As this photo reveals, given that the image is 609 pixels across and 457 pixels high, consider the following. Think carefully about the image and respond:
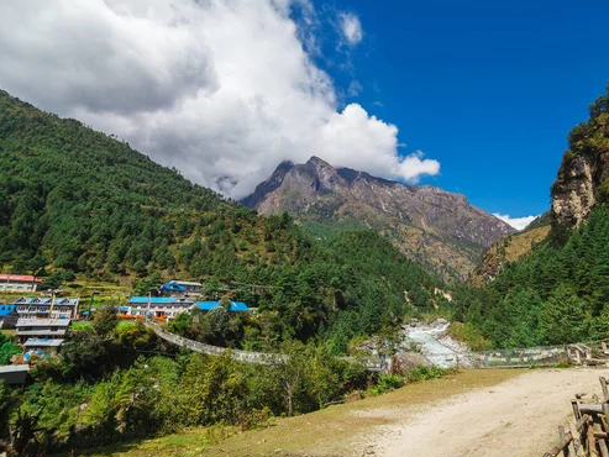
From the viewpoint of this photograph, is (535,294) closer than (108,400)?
No

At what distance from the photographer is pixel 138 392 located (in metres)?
24.8

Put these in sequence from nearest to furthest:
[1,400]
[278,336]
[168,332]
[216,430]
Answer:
[1,400] → [216,430] → [168,332] → [278,336]

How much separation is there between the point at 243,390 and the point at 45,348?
46.8m

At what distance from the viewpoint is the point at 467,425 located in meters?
14.2

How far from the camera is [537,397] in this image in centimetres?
1667

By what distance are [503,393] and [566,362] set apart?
10516 millimetres

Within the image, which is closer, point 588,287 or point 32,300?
point 588,287

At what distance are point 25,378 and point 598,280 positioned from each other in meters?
71.0

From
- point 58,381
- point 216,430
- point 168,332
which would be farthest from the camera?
point 168,332

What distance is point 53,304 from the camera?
6956 centimetres

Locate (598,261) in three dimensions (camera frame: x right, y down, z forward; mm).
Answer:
(35943, 4004, 40012)

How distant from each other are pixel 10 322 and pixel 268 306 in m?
45.8

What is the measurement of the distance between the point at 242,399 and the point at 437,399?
511 inches

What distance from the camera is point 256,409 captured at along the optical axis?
23.7 m

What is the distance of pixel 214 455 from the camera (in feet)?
45.6

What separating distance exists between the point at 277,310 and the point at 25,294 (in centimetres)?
5806

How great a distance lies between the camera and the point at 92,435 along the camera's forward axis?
2033cm

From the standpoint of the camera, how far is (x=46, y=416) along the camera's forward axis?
22124 millimetres

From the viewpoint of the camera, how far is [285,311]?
258 feet

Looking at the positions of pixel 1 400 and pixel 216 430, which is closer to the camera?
pixel 1 400

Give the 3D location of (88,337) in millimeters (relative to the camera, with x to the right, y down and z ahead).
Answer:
(-29617, 15079, 50376)

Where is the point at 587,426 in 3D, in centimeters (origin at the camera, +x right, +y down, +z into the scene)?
(692, 484, 805)
